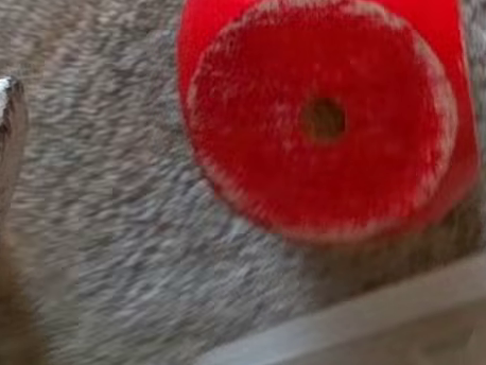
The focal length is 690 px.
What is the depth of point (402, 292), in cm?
17.1
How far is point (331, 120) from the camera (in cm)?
11.4
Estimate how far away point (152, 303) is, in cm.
20.5
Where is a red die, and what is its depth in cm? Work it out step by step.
Position in the image: (320, 46)
Edge pixels: (183, 111), (466, 70)
Size in pixels = sqrt((466 - 183)^2 + (111 - 70)^2) = 286 px
Actual size ≈ 4.8 cm
Distance from the camera = focal length * actual size / size in pixels = 690 * 4.8 / 286 = 11.6 cm
